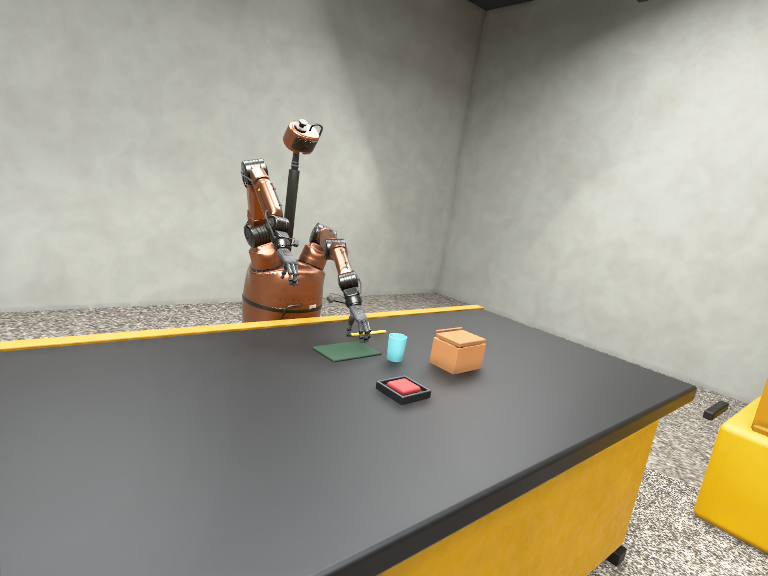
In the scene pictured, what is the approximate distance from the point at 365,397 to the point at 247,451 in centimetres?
42.8

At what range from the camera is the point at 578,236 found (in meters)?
5.606

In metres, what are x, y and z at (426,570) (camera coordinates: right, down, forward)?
(0.097, 0.648, 1.089)

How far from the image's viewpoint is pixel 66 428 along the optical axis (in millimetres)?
1021

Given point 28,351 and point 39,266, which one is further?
point 39,266

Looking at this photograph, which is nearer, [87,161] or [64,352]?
[64,352]

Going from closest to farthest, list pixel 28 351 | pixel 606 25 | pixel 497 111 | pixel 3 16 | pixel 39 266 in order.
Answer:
pixel 28 351
pixel 3 16
pixel 39 266
pixel 606 25
pixel 497 111

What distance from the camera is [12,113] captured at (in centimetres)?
362.8

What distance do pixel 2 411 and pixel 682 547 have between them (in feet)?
8.997

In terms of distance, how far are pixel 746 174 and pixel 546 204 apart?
2.018 metres

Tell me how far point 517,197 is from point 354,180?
7.050ft

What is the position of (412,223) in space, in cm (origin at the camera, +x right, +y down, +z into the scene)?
(39.8, -90.1, 663.6)

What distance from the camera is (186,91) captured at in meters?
4.367

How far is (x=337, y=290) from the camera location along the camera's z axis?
6.081 meters

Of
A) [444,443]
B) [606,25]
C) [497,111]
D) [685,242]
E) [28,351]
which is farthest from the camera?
[497,111]

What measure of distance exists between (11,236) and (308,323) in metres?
3.287

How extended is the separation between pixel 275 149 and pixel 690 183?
4.243 m

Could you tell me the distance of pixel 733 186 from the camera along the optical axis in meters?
4.461

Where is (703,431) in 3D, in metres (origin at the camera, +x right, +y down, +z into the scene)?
(2.447, 1.099, 3.638)

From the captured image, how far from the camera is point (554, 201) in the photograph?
19.108 feet

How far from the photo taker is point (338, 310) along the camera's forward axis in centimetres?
548.0

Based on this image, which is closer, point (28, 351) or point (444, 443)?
point (444, 443)

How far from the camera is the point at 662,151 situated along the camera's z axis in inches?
193.22
